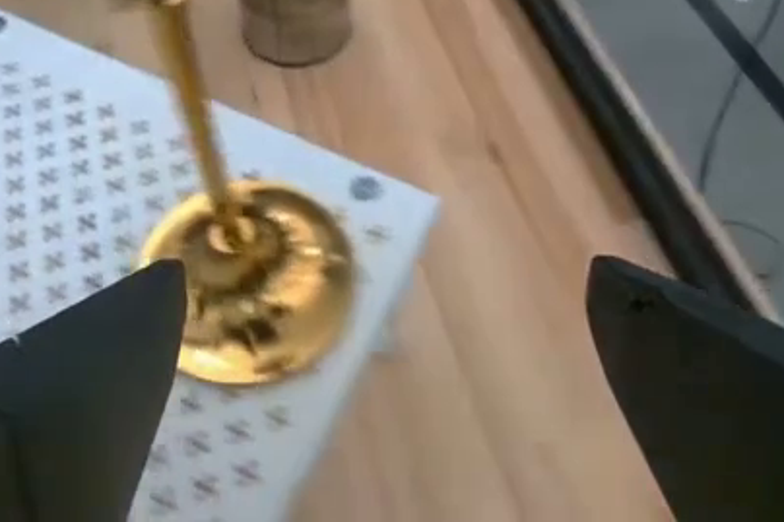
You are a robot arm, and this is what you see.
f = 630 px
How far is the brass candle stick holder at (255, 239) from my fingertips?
about 8 cm
